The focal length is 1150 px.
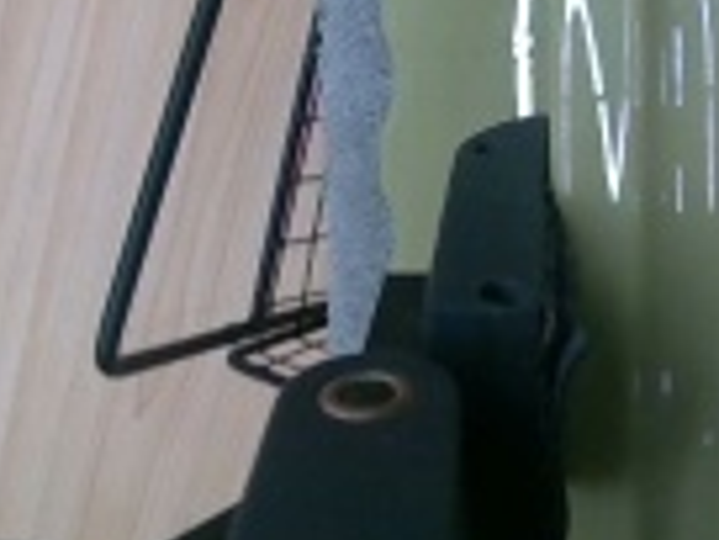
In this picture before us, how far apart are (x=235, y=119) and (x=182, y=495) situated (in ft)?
0.36

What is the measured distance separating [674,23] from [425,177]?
0.04m

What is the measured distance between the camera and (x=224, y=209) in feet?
1.11

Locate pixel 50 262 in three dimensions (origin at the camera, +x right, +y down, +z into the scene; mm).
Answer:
(-93, -4, 374)

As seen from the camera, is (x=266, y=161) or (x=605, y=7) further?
(x=266, y=161)

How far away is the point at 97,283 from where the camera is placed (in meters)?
0.36

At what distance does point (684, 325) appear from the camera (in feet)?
0.28

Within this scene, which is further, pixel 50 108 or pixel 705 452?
pixel 50 108

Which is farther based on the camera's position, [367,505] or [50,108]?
[50,108]

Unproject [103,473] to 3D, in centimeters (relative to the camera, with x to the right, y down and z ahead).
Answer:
(-7.5, 6.0, 37.1)

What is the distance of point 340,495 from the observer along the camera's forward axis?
0.07m

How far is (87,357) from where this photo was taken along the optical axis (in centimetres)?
37.0

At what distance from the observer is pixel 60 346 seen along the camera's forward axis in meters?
0.38

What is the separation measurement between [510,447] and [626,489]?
0.02 m

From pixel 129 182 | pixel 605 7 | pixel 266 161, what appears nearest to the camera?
pixel 605 7

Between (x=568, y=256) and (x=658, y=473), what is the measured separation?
18mm

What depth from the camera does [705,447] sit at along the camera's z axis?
8.7 cm

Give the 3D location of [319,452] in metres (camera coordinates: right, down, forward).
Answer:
(-0.002, 0.010, 0.069)

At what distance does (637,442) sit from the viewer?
8.9 cm

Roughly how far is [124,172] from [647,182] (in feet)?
0.94

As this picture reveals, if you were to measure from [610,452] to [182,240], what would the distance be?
0.877 ft

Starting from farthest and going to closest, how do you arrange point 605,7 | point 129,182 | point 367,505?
1. point 129,182
2. point 605,7
3. point 367,505

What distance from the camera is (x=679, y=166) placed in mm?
85
